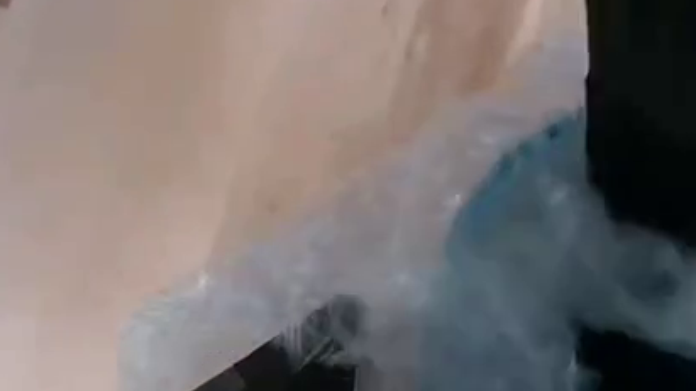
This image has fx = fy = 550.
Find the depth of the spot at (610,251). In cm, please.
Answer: 9.1 cm
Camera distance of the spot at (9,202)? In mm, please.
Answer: 203 mm
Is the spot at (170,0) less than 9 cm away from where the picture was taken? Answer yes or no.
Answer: no
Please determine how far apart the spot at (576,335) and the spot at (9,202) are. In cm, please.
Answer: 19.2 cm
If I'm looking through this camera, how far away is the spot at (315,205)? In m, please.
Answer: 0.201 m
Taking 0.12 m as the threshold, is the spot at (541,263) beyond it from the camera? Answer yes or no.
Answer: no
